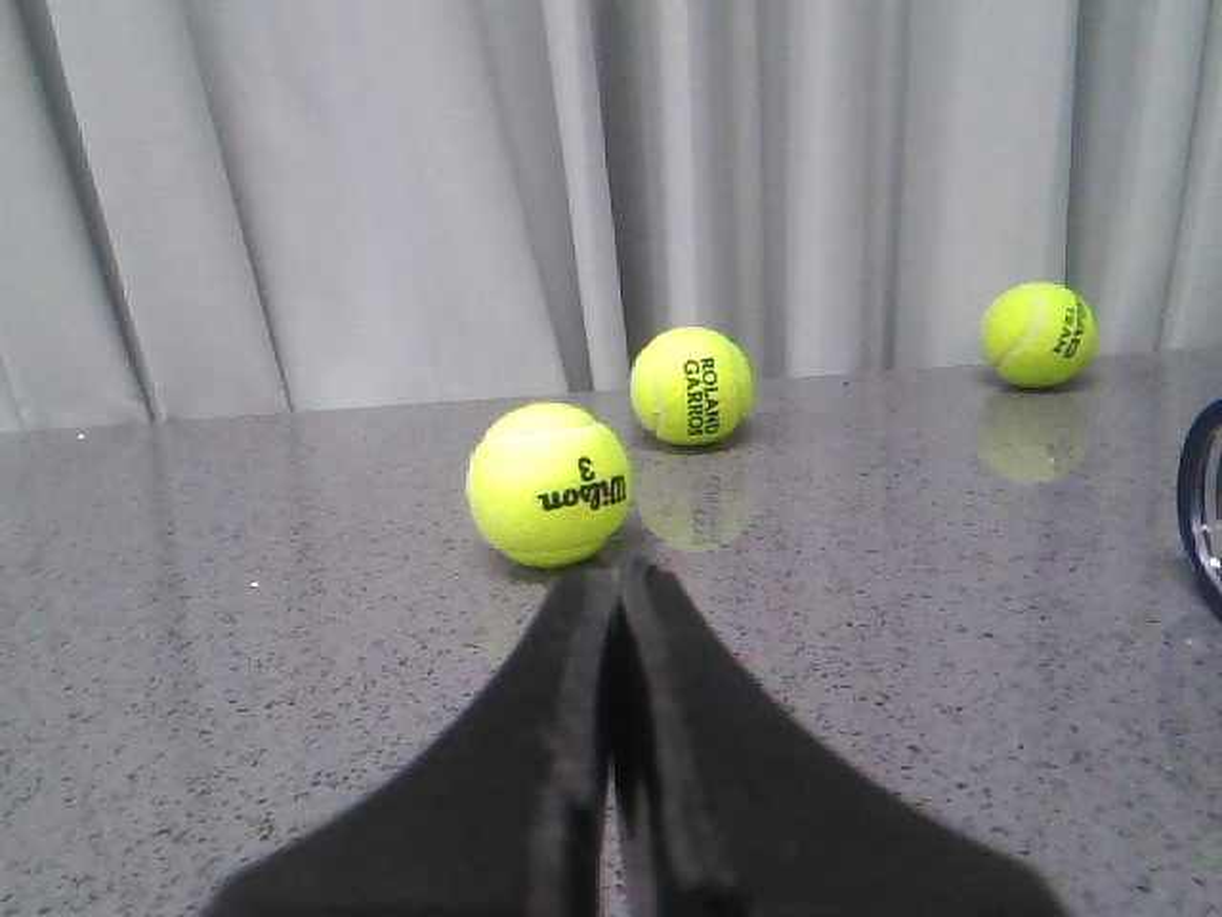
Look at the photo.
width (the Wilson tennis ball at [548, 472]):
66 mm
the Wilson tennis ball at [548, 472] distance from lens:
361 mm
